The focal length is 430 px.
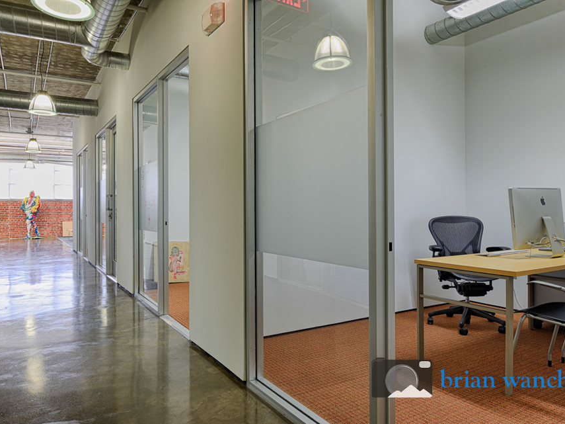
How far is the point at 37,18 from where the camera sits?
494 cm

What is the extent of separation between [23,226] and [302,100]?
65.2ft

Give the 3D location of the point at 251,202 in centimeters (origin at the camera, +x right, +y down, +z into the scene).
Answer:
(-21, -7, 286)

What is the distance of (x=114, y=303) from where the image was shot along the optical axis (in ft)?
17.8

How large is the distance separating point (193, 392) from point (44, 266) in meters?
7.67

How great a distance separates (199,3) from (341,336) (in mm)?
2913

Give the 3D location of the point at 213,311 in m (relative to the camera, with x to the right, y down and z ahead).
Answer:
(-0.54, 0.78, 3.36)

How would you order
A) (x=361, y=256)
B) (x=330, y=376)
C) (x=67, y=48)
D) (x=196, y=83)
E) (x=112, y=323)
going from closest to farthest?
(x=361, y=256) < (x=330, y=376) < (x=196, y=83) < (x=112, y=323) < (x=67, y=48)

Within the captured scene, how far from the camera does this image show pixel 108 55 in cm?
574

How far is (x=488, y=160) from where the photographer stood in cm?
514

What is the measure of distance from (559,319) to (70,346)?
12.3 feet

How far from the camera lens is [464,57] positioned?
540 centimetres

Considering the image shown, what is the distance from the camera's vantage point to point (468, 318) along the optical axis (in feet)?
14.0

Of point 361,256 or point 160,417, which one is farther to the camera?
point 160,417

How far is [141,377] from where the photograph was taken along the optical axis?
302 cm

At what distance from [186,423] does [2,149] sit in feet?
62.1

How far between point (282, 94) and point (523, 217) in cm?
215

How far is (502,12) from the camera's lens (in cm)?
435

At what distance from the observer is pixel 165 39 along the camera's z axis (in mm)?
4437

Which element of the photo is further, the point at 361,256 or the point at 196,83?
the point at 196,83

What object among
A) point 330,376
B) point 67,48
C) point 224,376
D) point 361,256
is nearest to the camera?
point 361,256

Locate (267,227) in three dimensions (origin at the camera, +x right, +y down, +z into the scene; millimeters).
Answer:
(-97, 102, 2753)

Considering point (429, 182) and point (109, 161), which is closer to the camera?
point (429, 182)
